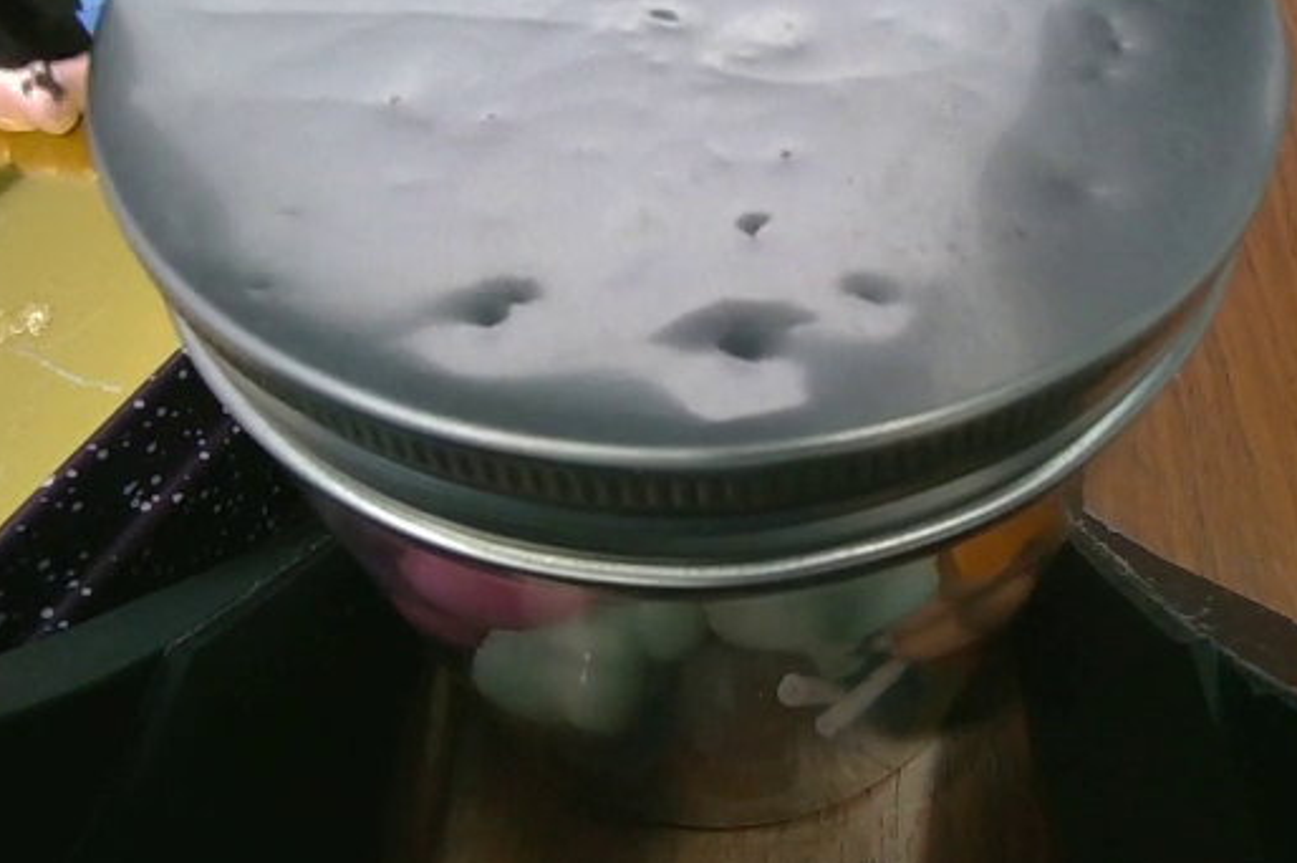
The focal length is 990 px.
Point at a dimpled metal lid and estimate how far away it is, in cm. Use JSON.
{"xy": [627, 99], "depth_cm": 6.3}
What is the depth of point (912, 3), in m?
0.068
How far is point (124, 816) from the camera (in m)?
0.054
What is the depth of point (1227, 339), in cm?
17.7
